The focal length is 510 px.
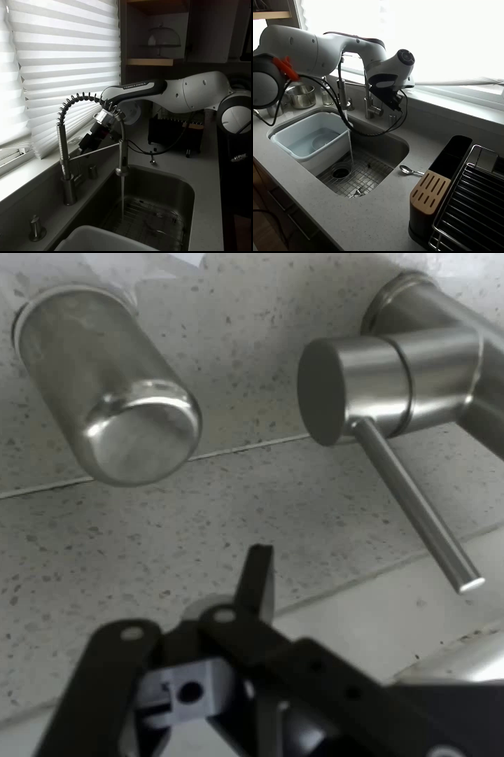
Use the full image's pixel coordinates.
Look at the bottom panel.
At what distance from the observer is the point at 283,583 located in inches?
8.58

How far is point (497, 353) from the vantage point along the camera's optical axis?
0.217 m

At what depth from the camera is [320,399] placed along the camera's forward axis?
211 millimetres

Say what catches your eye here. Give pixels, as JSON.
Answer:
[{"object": "thin steel lever", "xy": [419, 507]}]

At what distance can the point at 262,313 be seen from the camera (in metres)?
0.235

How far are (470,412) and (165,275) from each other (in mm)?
141

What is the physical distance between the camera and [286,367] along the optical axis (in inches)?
10.24

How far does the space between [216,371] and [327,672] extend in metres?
0.183

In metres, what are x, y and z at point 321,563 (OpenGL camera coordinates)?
(0.031, -0.026, -0.228)

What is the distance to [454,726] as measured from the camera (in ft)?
0.254

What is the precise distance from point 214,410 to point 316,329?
0.065m

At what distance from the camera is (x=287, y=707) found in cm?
9.2

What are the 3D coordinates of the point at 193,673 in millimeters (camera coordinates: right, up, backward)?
(-12, -37, -114)

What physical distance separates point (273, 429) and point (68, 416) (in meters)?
0.139

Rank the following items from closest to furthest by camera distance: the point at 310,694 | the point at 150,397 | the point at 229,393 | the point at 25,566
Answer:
the point at 310,694
the point at 150,397
the point at 25,566
the point at 229,393

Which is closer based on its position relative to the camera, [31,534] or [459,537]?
[31,534]

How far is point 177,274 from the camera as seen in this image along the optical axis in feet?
0.677
